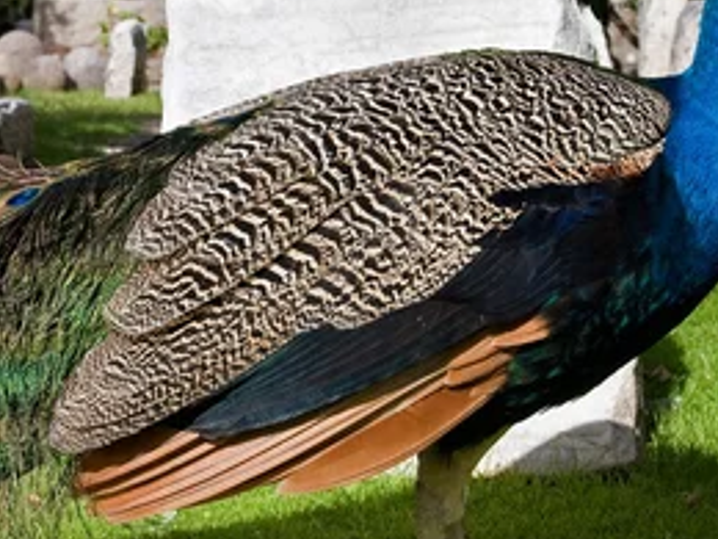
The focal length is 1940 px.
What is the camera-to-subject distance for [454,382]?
322cm

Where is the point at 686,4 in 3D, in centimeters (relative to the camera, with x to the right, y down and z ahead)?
(189, -154, 1134)

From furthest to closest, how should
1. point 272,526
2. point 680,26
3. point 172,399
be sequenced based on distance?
point 680,26
point 272,526
point 172,399

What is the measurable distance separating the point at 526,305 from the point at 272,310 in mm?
417

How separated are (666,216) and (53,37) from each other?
42.7 feet

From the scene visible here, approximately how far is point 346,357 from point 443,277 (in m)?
0.21

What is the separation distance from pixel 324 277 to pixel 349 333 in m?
0.10

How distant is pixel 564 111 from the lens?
11.0 feet

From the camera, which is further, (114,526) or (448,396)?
(114,526)

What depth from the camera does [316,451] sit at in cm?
321

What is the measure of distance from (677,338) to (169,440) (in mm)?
3100

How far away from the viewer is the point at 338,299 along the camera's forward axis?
10.4 ft

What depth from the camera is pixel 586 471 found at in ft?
15.8

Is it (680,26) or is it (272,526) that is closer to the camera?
(272,526)

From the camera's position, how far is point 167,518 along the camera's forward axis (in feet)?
14.9

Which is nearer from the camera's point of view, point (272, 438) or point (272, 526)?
point (272, 438)

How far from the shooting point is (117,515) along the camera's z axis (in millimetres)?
3241

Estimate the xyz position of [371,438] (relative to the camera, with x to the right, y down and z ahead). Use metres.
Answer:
(0.02, 0.28, 3.22)

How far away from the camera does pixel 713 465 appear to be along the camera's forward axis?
485 cm

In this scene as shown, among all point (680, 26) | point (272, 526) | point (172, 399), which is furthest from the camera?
point (680, 26)

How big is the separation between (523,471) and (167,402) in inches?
72.9

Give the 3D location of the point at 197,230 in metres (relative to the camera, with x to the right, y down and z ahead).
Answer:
(-0.27, -0.06, 3.23)

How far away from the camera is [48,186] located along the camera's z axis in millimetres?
3463
